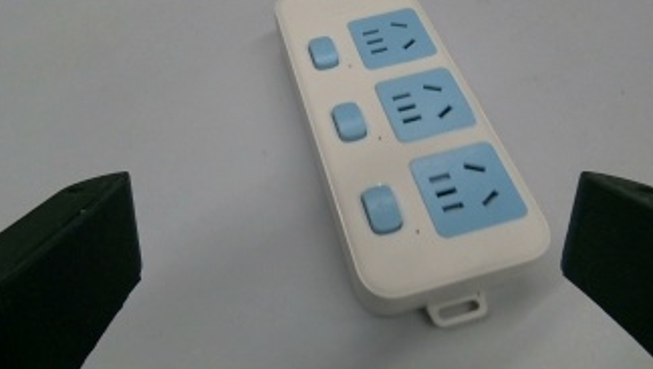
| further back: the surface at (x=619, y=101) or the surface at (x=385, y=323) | the surface at (x=619, y=101) |
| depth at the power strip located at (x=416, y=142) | 17.6 cm |
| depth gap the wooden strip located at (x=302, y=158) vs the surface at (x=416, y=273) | wooden strip not visible |
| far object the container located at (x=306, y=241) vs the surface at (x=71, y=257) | no container in this image |
